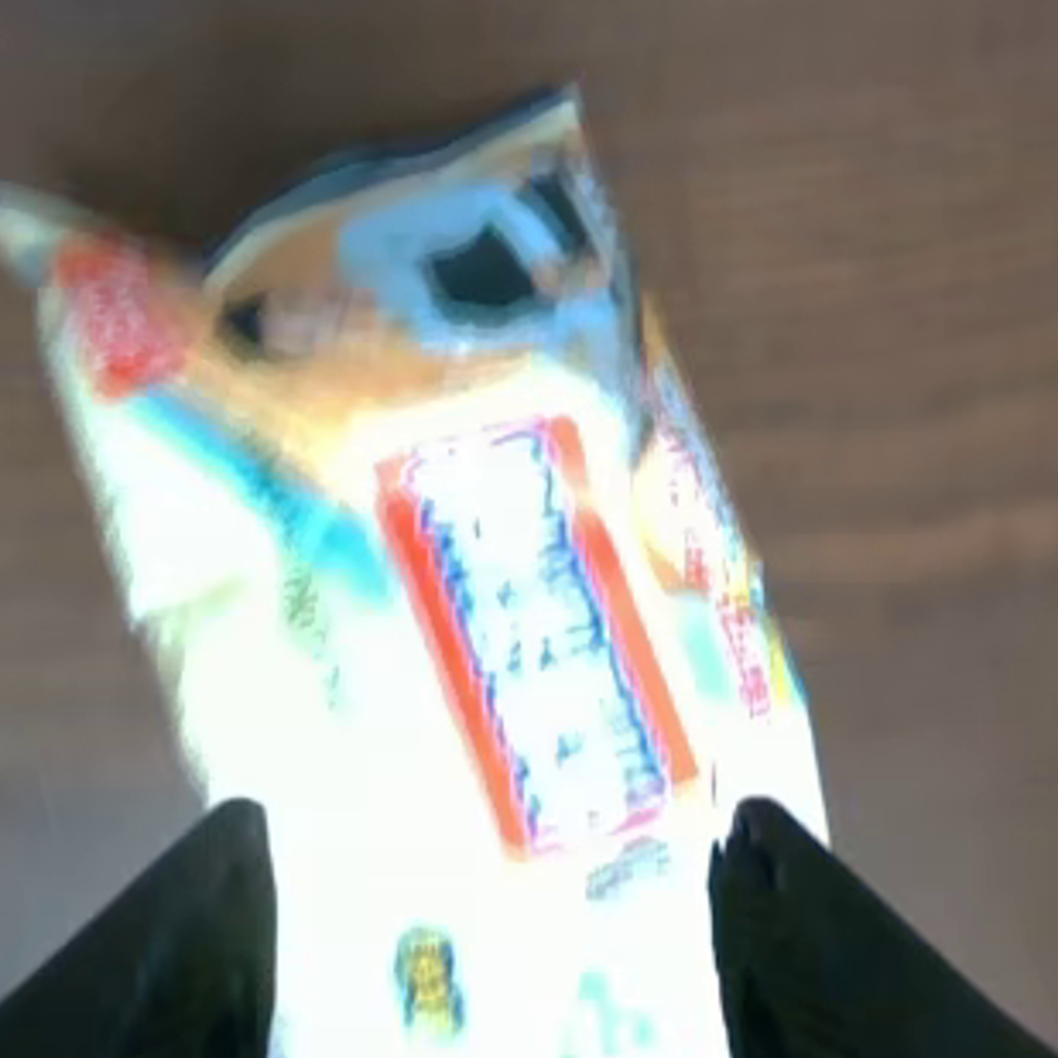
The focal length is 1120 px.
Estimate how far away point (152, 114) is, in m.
0.24
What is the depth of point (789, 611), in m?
0.26
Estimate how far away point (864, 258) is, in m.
0.27
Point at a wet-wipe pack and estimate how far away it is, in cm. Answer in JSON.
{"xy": [433, 556], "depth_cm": 19.9}
